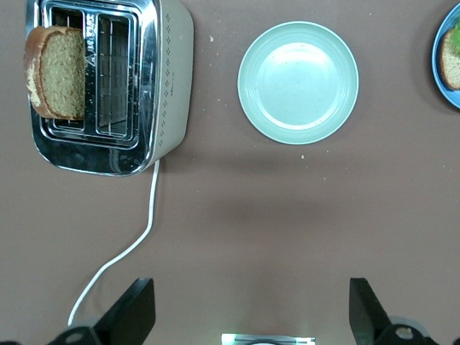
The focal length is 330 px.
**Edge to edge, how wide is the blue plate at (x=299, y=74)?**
about 19.8 centimetres

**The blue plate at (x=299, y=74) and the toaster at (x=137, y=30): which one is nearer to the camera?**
the toaster

